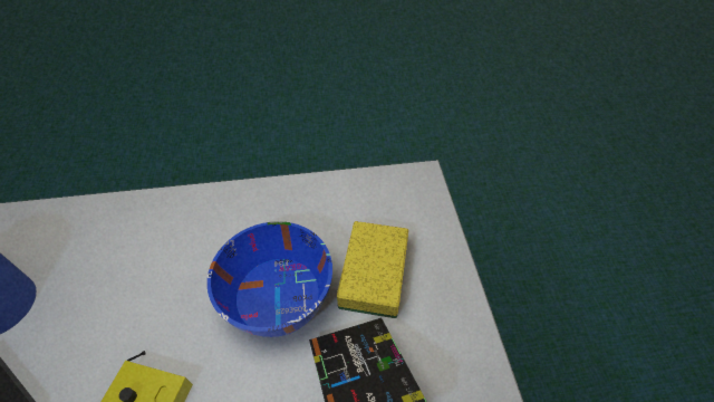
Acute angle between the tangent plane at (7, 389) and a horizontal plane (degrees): 0
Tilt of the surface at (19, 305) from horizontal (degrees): 89
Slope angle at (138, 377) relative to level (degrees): 0
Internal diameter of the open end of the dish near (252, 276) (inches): 5.0
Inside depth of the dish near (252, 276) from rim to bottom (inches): 2.1
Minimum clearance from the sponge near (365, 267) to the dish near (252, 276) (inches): 0.4
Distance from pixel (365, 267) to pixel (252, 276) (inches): 5.5
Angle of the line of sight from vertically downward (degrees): 40
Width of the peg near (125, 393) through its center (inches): 0.5
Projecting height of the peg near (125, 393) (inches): 0.4
